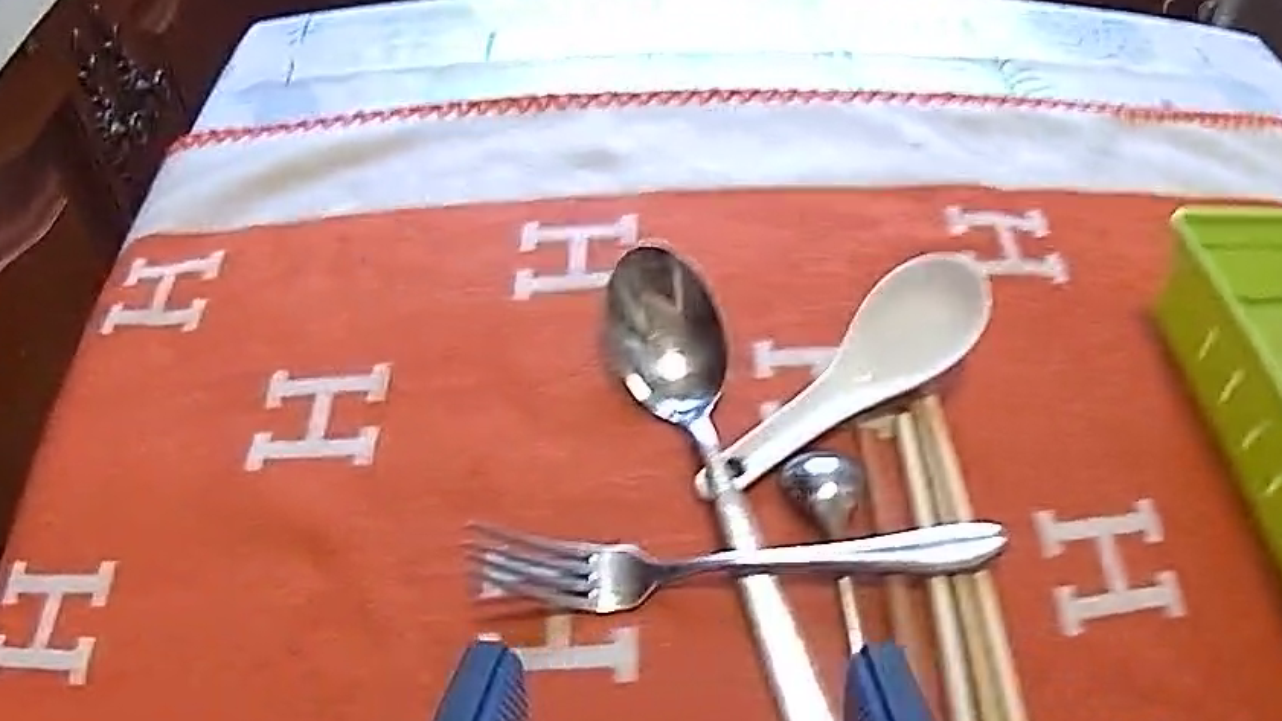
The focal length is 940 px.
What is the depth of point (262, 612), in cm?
26.2
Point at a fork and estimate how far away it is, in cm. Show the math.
Pixel: (580, 578)
Edge pixels: (471, 569), (982, 566)
Size in pixels = sqrt((982 - 471)^2 + (569 - 566)^2) = 511 px
Physical size ≈ 15.4 cm
Depth = focal length * physical size / size in pixels = 940 * 15.4 / 511 = 28.3 cm
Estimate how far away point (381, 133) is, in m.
0.410
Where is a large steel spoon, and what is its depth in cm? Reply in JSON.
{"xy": [665, 343], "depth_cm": 31.0}
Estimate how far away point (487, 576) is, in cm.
27.3
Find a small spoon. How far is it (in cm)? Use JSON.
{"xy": [826, 488], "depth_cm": 29.1}
